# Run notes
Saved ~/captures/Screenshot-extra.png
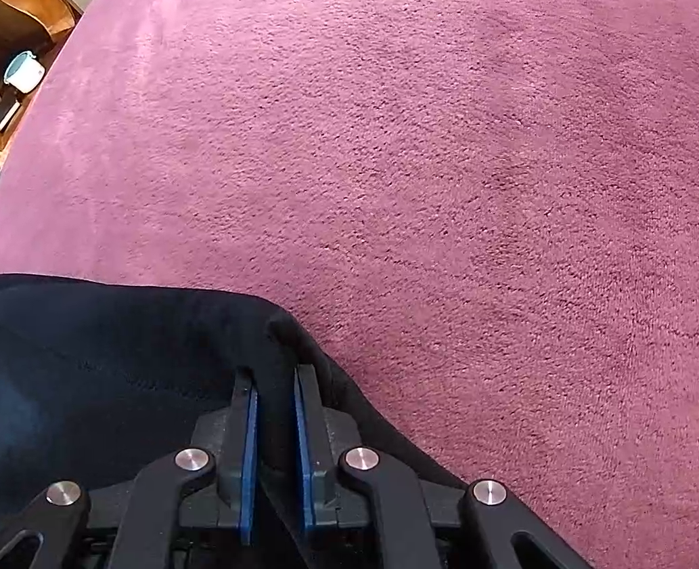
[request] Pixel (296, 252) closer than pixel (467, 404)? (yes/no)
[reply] no
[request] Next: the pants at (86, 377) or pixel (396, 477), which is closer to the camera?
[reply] pixel (396, 477)
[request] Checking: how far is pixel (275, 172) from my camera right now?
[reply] 13.2 cm
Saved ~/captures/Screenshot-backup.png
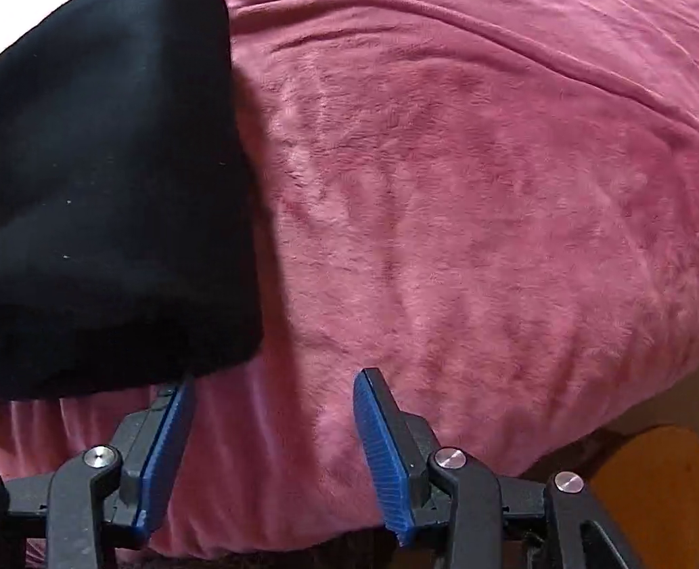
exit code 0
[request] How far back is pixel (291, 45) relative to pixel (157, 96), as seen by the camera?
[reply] 5.1 cm
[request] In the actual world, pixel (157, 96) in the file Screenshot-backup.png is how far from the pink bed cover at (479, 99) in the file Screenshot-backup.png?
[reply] 12.5 cm
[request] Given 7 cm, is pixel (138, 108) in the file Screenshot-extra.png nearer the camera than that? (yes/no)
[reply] no
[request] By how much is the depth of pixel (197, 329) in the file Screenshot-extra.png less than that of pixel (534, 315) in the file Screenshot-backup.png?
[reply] 2.0 cm
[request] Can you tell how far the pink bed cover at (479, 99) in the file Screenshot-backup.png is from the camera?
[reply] 15.4 cm
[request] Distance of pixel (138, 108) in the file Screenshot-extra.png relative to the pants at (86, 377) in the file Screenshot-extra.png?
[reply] 12.6 cm
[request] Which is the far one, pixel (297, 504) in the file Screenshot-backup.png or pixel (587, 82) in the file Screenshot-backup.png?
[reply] pixel (587, 82) in the file Screenshot-backup.png
